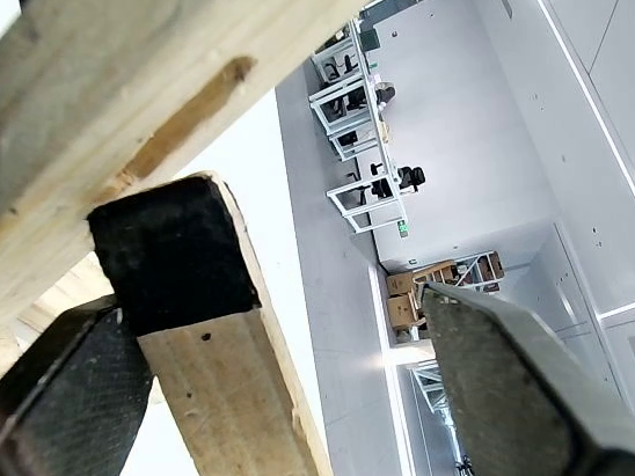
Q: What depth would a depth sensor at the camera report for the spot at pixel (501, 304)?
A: about 2.8 in
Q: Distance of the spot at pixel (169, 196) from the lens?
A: about 2.7 in
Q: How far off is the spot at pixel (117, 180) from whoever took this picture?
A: about 2.9 in
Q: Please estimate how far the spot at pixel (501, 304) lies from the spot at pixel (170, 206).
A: about 2.7 in
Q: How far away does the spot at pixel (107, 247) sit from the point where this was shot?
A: about 2.8 in
